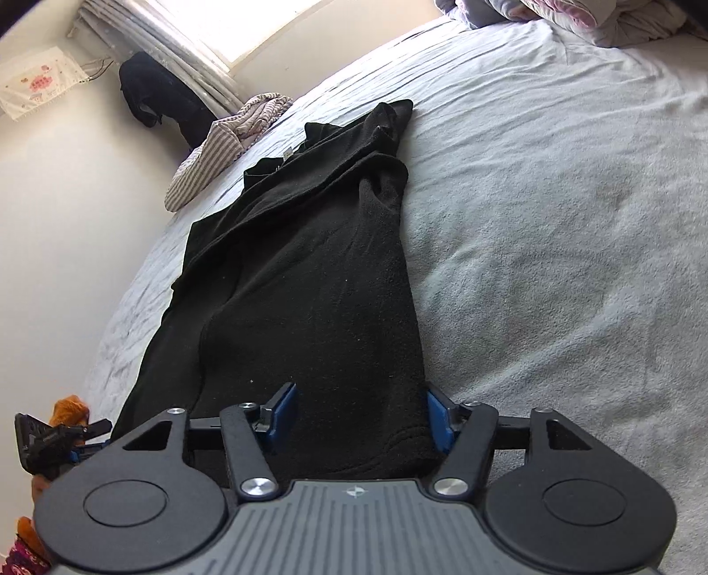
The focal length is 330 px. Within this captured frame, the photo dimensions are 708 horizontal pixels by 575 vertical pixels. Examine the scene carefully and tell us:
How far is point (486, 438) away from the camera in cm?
7.3

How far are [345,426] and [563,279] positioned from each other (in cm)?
13.0

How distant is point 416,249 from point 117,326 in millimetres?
997

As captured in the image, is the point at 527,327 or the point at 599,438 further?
the point at 527,327

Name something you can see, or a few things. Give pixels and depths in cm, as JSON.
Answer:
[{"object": "striped cloth", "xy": [221, 146], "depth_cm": 107.4}, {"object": "bed", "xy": [553, 221], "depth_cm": 16.0}]

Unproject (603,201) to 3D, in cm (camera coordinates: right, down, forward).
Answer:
(14.3, -6.5, 14.4)

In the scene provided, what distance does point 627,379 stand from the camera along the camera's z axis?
3.84 inches

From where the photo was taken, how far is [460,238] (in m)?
0.199

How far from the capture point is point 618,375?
0.101 metres

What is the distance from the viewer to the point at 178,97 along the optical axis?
1.773m

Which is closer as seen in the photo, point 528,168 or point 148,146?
point 528,168

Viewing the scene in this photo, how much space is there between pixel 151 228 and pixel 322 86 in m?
1.515

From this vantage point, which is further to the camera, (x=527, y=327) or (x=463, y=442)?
(x=527, y=327)

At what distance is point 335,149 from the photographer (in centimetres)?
39.0

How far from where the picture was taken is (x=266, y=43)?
5.878 ft

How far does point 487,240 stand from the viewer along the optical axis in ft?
0.601

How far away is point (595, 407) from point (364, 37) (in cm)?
263.4

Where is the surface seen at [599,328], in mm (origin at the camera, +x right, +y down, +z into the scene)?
(107, 7, 116)
